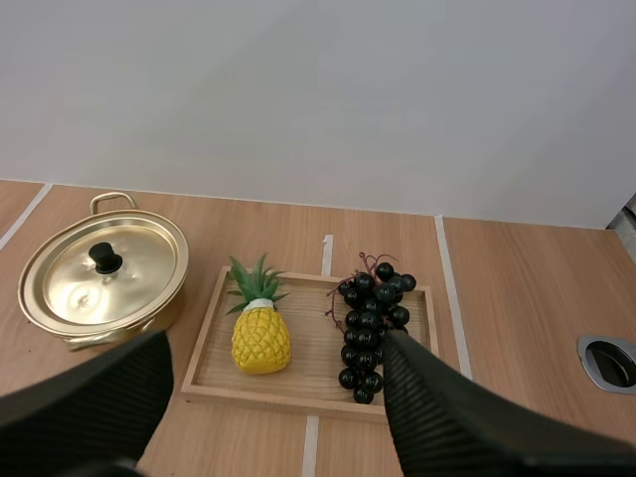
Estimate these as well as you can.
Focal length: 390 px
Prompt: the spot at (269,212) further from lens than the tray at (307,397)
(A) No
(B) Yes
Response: (B)

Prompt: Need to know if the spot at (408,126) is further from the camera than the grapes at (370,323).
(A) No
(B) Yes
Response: (B)

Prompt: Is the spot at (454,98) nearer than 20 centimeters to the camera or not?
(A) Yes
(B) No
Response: (B)

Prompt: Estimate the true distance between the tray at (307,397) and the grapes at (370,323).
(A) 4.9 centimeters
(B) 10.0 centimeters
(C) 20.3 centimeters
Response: (B)

